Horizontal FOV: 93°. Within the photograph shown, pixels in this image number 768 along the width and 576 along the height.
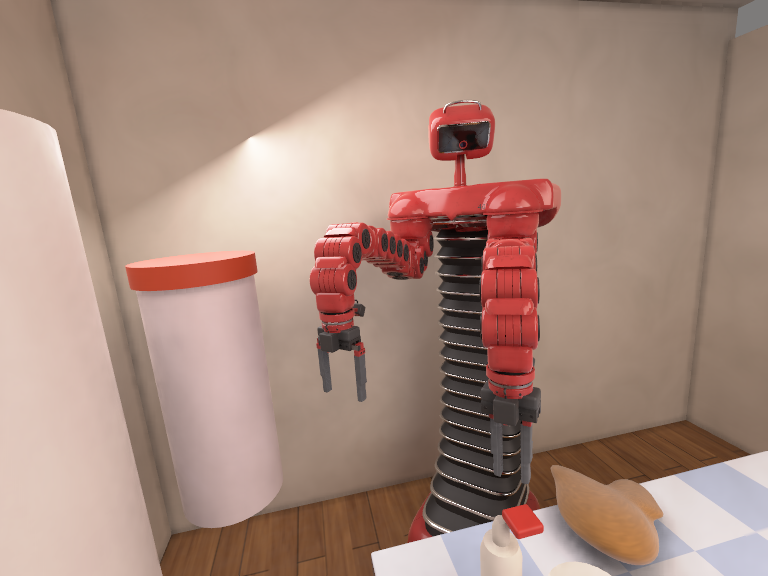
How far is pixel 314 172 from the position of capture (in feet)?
5.264

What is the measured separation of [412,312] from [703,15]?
210.7cm

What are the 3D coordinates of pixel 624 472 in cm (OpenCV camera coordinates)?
(128.8, 98.8, 196.8)

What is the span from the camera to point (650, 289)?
6.946 ft

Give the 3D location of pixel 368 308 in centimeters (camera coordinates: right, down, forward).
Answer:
(-7.5, 9.9, 177.5)

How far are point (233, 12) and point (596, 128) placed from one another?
1.731 metres

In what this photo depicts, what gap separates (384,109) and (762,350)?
2.294 meters

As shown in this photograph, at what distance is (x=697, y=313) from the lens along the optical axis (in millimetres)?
2228

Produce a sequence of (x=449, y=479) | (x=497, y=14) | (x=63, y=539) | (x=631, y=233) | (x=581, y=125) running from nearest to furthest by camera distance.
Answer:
(x=63, y=539), (x=449, y=479), (x=497, y=14), (x=581, y=125), (x=631, y=233)

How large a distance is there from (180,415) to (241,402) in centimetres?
13.2

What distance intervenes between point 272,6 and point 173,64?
1.475 ft

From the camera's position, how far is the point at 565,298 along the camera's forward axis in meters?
2.005

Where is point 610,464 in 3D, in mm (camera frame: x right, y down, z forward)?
(1253, 977, 2033)

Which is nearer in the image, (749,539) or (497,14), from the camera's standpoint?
(749,539)

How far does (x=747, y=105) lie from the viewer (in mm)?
1872

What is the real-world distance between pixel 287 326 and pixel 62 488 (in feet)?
4.011

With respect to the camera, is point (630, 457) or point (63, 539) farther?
point (630, 457)

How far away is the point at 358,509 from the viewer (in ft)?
6.064

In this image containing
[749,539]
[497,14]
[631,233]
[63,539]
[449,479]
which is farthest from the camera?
[631,233]

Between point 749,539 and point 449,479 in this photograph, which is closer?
point 749,539

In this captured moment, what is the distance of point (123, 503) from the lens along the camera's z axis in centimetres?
58.4

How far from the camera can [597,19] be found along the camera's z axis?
5.732 ft

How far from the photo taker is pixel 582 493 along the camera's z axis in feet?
2.707
